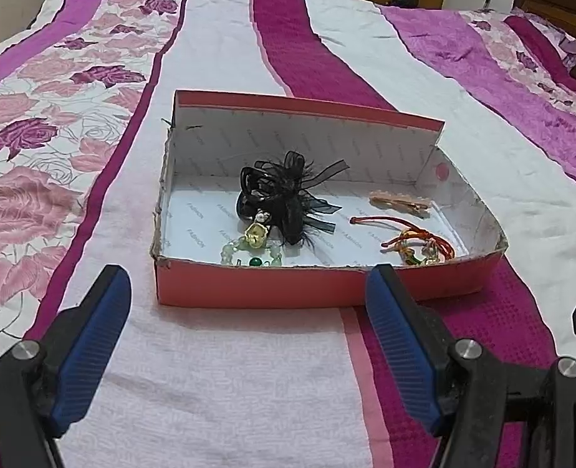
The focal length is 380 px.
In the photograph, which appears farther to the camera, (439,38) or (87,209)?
(439,38)

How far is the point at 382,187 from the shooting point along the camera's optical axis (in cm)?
40.5

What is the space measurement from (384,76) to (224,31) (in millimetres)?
408

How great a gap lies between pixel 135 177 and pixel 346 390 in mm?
257

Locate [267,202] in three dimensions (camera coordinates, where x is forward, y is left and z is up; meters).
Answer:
(0.301, 0.016, 0.025)

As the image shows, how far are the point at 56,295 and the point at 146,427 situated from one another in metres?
0.113

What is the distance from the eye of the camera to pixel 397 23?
109.2 cm

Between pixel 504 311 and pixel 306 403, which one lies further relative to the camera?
pixel 504 311

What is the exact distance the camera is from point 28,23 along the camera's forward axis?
5.978ft

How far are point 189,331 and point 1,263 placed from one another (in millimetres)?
156

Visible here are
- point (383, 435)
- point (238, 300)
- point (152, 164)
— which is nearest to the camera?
point (383, 435)

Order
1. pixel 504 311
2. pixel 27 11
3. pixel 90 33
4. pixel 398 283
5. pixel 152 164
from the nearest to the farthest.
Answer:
pixel 398 283, pixel 504 311, pixel 152 164, pixel 90 33, pixel 27 11

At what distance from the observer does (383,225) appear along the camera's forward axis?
35.1 cm

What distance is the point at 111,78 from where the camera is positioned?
0.509m

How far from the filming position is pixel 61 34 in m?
0.694

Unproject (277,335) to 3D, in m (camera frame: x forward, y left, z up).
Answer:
(0.244, 0.006, -0.066)

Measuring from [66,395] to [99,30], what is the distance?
0.938 m

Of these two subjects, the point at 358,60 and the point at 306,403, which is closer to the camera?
the point at 306,403

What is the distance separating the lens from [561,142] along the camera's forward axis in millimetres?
641

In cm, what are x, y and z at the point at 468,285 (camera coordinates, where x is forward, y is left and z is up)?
(29.1, -14.9, -4.6)

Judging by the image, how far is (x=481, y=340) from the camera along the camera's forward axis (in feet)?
0.856

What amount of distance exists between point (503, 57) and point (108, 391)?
1494mm

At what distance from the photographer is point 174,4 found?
2.981 feet
